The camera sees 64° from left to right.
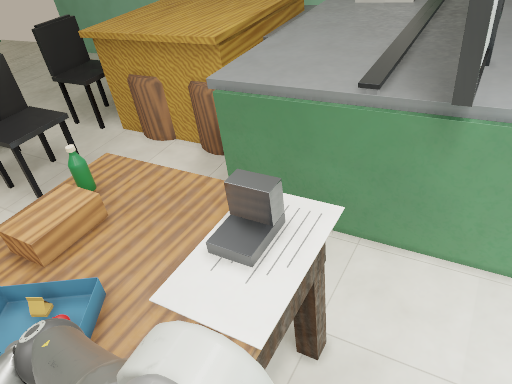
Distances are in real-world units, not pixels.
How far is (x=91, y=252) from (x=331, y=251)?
1.31 m

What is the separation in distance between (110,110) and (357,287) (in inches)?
127.53

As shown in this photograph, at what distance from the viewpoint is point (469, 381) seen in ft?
5.22

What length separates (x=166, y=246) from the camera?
131.7 cm

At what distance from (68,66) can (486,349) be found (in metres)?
3.94

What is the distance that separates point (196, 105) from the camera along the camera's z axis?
3053mm

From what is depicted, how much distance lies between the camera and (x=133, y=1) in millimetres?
5143

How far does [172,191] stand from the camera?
1.57 m

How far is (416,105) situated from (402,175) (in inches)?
13.70

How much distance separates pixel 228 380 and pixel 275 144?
2061 millimetres

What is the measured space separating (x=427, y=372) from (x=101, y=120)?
3357 millimetres

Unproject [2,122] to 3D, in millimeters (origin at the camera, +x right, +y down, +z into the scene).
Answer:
(-1867, -512, 3017)

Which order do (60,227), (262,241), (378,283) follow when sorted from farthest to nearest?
1. (378,283)
2. (60,227)
3. (262,241)

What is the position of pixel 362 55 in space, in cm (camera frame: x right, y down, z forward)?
(58.1, -74.5, 223.5)

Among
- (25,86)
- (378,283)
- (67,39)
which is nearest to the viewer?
(378,283)

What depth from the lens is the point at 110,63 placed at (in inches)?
133.64

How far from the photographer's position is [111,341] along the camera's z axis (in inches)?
41.29

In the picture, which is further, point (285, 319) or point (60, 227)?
point (60, 227)

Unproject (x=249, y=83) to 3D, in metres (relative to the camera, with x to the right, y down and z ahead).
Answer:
(-0.033, -0.559, 2.110)

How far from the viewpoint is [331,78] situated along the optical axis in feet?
6.64

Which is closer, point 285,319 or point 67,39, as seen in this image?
point 285,319

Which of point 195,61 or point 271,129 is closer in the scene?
point 271,129

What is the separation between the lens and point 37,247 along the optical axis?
1266 millimetres
